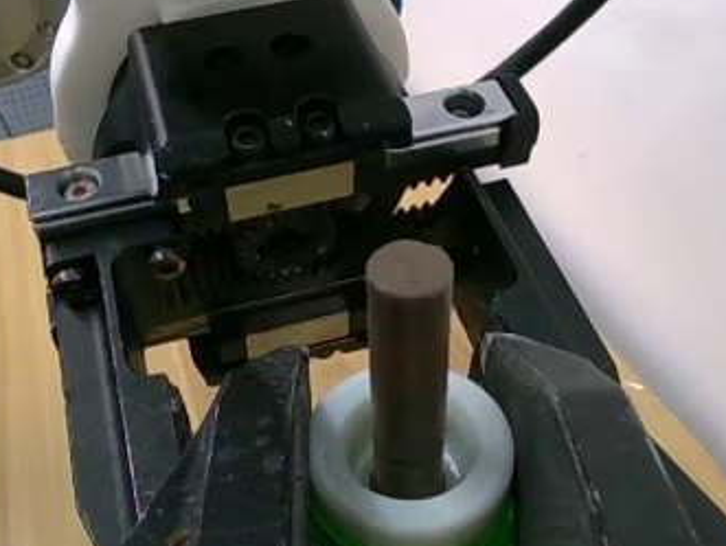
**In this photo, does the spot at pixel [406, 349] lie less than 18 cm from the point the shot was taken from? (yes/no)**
Yes

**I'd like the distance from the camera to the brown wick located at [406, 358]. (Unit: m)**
0.076 m

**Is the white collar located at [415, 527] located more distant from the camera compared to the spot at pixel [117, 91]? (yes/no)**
No

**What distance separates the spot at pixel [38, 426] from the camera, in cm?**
39.5 cm

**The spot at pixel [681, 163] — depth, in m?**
0.355 m

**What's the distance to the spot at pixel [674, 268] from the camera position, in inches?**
14.9 in

